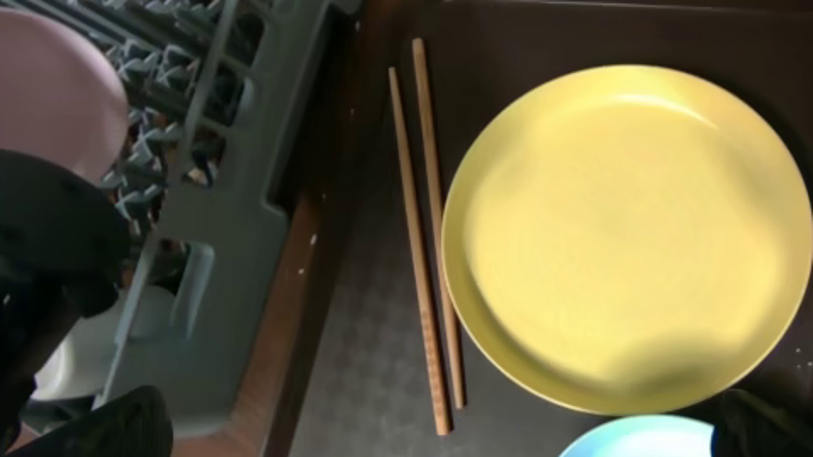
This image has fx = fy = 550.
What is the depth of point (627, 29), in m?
0.33
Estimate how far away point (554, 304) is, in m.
0.31
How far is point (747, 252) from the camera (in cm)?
27.9
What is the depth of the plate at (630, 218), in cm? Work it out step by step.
Actual span ≈ 18.8 cm
Opposite edges: (442, 240), (812, 240)
Apparent span = 812 − 442 = 370 px
Depth = focal length × actual span / apparent span = 550 × 18.8 / 370 = 27.9 cm
